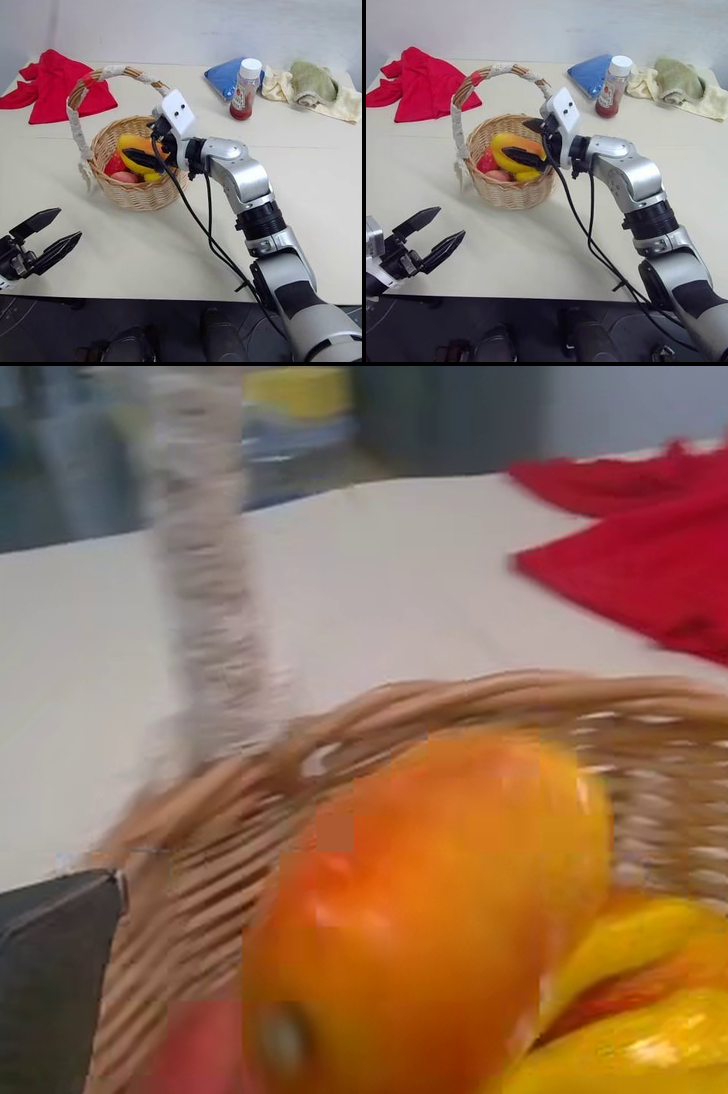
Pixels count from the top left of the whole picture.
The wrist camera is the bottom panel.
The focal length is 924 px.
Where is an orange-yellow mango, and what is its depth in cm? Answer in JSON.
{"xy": [426, 920], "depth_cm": 11.3}
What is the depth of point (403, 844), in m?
0.118
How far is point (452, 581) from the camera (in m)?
0.517
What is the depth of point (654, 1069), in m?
0.169
